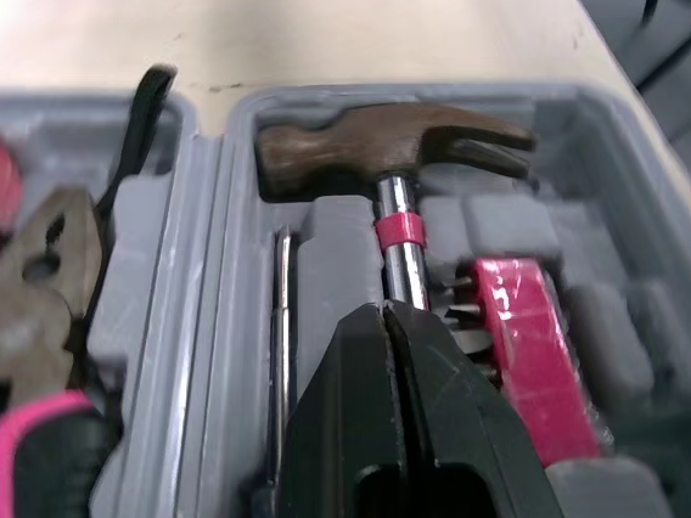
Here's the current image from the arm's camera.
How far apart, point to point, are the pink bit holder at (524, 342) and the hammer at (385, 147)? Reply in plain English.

The hammer at (385, 147) lies at a distance from the pink bit holder at (524, 342) of about 0.062 m.

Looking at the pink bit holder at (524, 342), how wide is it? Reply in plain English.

The width of the pink bit holder at (524, 342) is 0.015 m.

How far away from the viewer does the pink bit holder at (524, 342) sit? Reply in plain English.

The picture puts the pink bit holder at (524, 342) at a depth of 0.097 m.

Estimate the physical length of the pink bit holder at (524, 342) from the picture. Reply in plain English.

The physical length of the pink bit holder at (524, 342) comes to roughly 0.044 m.

